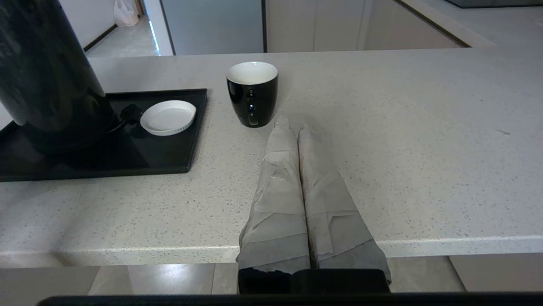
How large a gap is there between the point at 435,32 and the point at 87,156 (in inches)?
50.24

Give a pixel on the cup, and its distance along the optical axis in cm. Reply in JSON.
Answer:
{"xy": [253, 94], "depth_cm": 43.8}

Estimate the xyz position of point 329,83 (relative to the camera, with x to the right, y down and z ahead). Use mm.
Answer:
(128, -161, 624)

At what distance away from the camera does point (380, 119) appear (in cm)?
51.6

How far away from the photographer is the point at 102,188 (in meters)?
0.40

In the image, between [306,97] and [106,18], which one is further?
[106,18]

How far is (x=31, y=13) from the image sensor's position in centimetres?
34.3

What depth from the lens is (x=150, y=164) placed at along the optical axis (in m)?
0.43

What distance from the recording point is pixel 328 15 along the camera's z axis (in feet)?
6.10

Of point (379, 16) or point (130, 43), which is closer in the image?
point (379, 16)

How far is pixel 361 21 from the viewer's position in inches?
74.75

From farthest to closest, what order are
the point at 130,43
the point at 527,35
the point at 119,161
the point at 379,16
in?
the point at 130,43 > the point at 379,16 > the point at 527,35 > the point at 119,161

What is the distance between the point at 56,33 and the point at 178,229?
32.1 centimetres

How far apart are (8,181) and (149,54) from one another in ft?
9.68

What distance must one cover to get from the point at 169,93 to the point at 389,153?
45.6 centimetres

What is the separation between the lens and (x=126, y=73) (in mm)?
683

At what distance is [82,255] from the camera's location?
1.075 ft

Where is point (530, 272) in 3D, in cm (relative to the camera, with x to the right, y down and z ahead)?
(70.1, 32.0, 74.0)
